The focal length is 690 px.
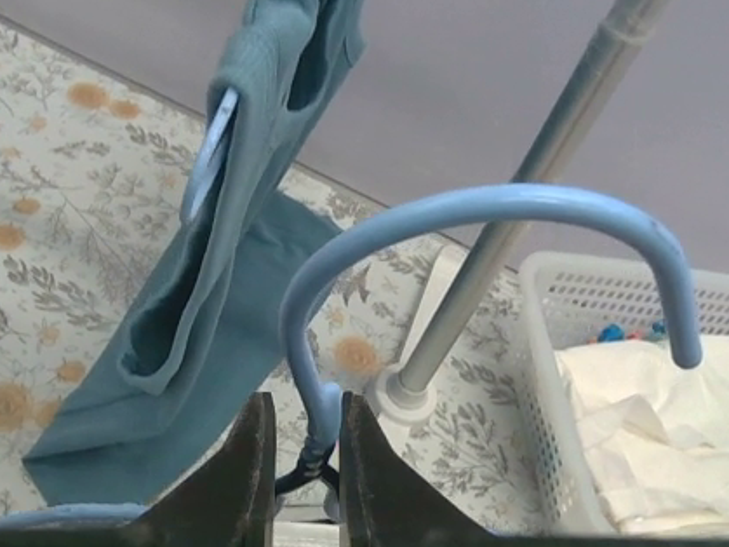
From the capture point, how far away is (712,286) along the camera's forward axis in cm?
66.8

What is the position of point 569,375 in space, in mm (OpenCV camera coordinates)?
(169, 85, 572)

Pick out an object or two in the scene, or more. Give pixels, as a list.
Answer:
- hook [510,202]

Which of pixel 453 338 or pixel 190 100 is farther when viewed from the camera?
pixel 190 100

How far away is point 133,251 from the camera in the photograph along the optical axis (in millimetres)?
600

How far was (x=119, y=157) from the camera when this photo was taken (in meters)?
0.663

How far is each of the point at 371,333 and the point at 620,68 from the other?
0.352 m

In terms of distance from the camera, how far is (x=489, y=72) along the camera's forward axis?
63.7 cm

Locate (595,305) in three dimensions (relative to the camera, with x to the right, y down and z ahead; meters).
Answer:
(0.216, 0.031, 0.654)

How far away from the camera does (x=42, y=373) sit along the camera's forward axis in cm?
50.4

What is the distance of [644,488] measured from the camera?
0.540 metres

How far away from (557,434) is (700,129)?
0.303 m

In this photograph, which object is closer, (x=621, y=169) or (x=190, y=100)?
(x=621, y=169)

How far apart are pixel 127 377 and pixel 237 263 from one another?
0.312 m

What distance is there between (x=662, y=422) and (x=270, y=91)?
525mm

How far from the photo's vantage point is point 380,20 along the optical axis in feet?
2.084

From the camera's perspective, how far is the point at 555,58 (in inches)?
24.06
